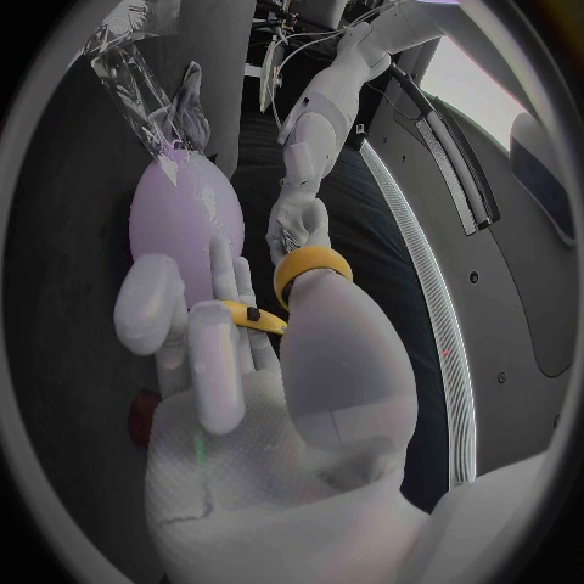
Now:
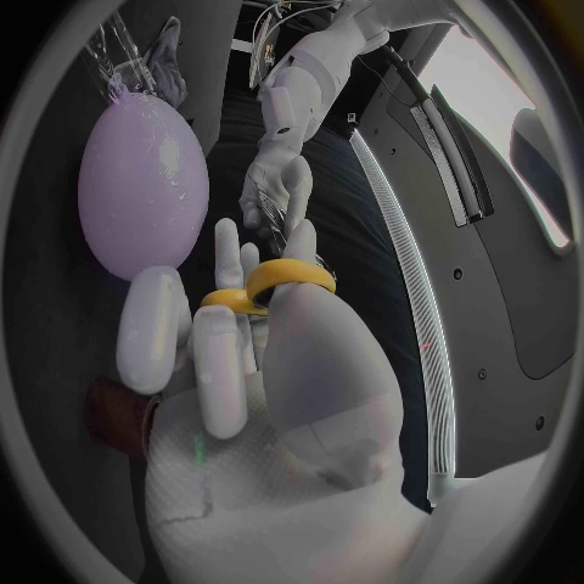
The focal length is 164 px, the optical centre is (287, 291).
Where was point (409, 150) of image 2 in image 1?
[418, 155]
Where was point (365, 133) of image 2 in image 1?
[374, 142]
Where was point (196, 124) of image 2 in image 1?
[219, 158]
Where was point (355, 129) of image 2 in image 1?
[365, 139]
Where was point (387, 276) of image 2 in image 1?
[404, 285]
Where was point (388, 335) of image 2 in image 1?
[407, 344]
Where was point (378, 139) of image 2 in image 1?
[388, 147]
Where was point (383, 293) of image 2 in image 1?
[401, 303]
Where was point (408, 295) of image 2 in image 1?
[425, 301]
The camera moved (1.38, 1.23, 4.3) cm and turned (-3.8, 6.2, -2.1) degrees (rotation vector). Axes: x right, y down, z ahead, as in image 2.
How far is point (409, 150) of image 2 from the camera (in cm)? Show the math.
Match in image 1: (418, 155)
Lens distortion: too large to triangulate
Depth by eye ≈ 121.2 cm
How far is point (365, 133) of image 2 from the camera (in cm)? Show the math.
Match in image 1: (374, 142)
Lens distortion: too large to triangulate
Depth by eye ≈ 182.6 cm
